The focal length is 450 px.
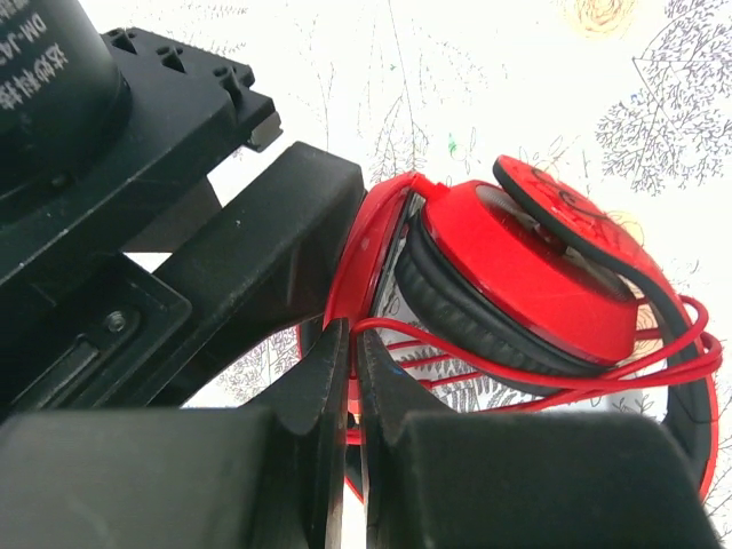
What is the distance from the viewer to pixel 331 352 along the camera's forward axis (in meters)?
0.113

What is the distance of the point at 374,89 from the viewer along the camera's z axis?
0.753 ft

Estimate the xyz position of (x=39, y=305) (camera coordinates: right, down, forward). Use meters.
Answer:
(-0.054, 0.005, 0.075)

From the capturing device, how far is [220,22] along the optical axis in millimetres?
251

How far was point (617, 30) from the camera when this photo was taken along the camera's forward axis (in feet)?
0.643

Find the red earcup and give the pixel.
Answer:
(525, 275)

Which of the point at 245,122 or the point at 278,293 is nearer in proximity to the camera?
the point at 245,122

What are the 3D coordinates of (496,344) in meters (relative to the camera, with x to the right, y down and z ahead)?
(0.044, 0.021, 0.139)

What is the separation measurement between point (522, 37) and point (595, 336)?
0.494ft

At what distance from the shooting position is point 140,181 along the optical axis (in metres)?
0.080

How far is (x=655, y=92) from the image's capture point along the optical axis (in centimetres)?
19.4

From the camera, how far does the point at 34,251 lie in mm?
71

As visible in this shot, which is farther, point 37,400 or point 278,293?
point 278,293

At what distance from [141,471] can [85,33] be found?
3.08 inches

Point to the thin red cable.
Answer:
(540, 380)

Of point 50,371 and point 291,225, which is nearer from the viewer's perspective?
point 50,371

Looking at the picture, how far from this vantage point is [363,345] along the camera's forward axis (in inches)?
4.81

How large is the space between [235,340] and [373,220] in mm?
72

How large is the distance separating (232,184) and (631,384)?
216mm
